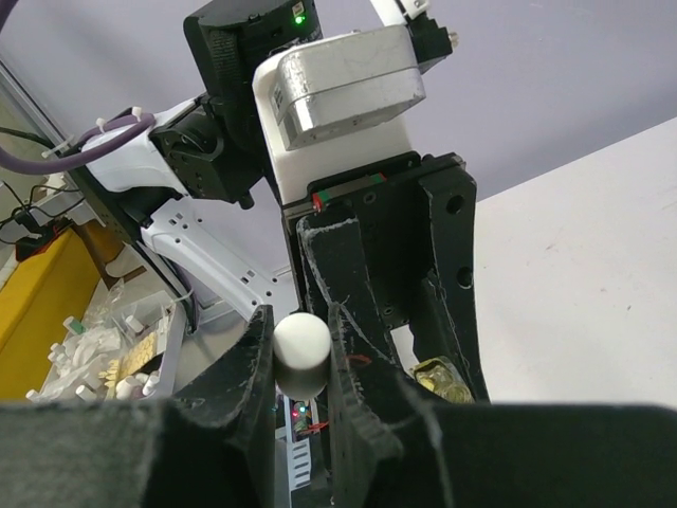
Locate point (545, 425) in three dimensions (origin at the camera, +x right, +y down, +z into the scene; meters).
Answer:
(0.015, 0.013, 0.034)

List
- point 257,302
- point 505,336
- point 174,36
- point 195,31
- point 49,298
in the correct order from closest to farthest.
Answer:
point 195,31 → point 257,302 → point 505,336 → point 174,36 → point 49,298

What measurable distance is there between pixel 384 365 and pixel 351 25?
2.079 feet

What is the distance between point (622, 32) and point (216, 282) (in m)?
0.673

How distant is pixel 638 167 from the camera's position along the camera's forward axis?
2.204ft

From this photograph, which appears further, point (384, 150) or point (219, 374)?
point (384, 150)

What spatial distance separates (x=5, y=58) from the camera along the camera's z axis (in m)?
0.569

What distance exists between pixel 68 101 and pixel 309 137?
61.2cm

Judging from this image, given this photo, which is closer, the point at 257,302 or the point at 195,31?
the point at 195,31

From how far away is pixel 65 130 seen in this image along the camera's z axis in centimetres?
62.8

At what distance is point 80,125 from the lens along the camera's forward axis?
628mm

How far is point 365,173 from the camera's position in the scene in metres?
0.187

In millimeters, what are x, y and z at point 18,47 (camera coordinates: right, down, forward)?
(-416, -269, 565)

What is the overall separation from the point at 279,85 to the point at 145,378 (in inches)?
26.66

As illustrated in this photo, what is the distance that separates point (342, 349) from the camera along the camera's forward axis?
10.2cm

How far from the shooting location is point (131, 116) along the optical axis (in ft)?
1.169

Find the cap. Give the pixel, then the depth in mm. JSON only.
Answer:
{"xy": [302, 341], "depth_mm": 116}

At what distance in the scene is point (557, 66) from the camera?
0.698 metres
